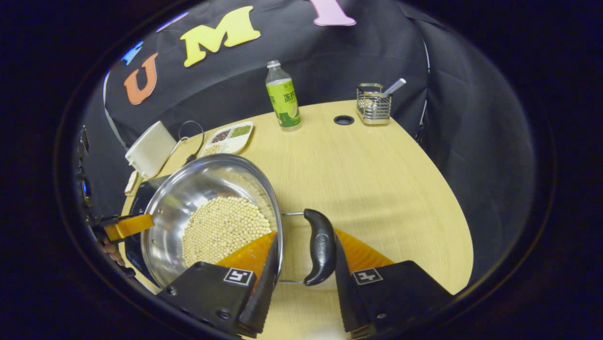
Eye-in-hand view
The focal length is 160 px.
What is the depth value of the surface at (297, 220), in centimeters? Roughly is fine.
22cm from the camera.
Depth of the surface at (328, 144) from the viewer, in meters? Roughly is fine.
0.33m or so.
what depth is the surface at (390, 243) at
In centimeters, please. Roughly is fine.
Somewhere near 16cm.
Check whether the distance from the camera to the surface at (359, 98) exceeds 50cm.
No
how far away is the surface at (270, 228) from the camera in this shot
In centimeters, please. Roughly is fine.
I'd say 18cm.
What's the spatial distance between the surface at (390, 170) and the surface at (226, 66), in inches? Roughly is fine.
27in
